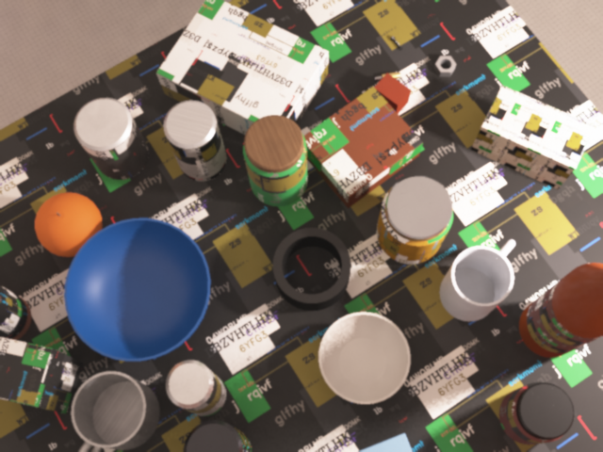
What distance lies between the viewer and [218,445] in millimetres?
862

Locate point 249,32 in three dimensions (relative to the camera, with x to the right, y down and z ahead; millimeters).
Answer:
(-72, -266, 1082)

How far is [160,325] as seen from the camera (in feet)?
3.35

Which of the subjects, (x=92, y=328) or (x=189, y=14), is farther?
(x=189, y=14)

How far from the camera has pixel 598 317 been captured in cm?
80.9

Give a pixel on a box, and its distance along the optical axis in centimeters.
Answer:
(242, 67), 106.6 centimeters

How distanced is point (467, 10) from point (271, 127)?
0.40 m

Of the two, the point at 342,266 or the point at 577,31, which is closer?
the point at 342,266

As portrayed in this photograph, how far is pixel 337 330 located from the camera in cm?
99.7

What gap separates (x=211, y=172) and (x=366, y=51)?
0.29 meters

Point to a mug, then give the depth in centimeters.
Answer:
(477, 282), 103.2 centimeters

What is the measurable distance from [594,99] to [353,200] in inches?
51.38

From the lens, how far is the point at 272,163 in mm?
946

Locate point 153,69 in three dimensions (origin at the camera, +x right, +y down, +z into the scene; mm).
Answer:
(-214, -227, 1140)

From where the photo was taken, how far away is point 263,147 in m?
0.95

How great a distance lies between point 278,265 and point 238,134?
0.710 ft

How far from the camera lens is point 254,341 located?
101.8cm

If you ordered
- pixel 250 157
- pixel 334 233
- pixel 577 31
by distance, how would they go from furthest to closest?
pixel 577 31
pixel 334 233
pixel 250 157

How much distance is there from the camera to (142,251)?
1.04 meters
